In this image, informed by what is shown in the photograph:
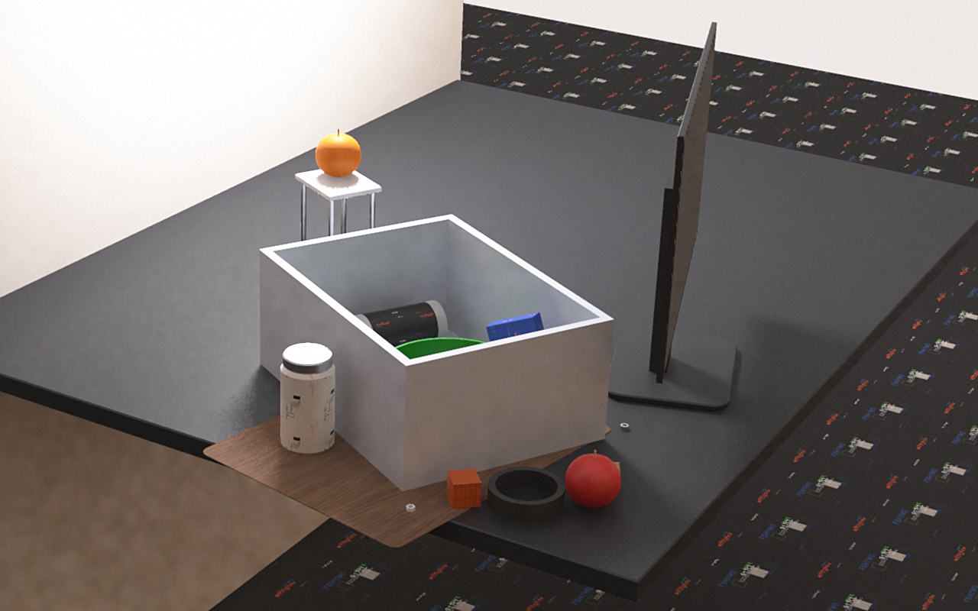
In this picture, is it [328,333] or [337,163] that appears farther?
[337,163]

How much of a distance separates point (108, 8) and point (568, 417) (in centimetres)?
99.2

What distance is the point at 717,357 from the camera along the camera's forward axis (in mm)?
2682

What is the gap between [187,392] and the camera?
2.53m

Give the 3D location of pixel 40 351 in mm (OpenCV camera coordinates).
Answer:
(-619, 64, 2626)

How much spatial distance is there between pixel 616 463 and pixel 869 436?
2.02 m

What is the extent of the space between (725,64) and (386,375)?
478.7 cm

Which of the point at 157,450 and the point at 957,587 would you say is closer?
the point at 157,450

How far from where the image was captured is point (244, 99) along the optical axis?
10.559 ft

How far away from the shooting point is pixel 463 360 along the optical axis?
2.29m

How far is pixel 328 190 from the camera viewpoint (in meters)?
2.72

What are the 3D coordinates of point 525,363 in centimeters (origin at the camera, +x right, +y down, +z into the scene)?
(4.5, 7.2, 234.1)

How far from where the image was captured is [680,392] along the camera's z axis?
257.2 centimetres

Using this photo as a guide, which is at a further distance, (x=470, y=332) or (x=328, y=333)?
(x=470, y=332)

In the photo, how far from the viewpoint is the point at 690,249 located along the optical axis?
2.68 meters

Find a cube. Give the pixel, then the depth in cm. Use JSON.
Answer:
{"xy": [464, 488], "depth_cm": 227.0}

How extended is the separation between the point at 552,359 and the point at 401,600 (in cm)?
131.4

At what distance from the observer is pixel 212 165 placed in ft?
10.44
